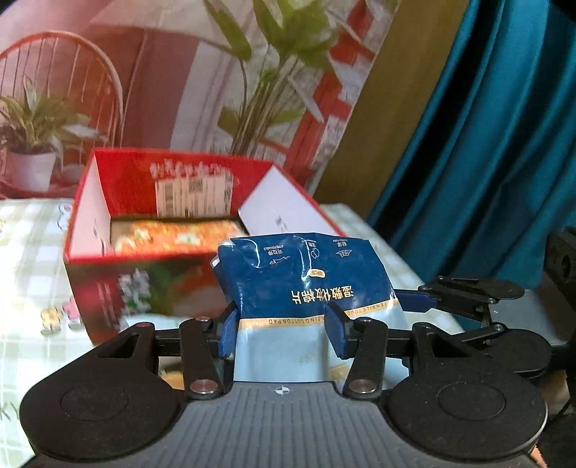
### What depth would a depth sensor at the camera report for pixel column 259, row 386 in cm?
6.2

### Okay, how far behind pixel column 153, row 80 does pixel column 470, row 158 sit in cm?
10.3

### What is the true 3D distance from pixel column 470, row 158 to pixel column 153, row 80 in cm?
67.3

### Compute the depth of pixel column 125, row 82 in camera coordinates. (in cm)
35.2

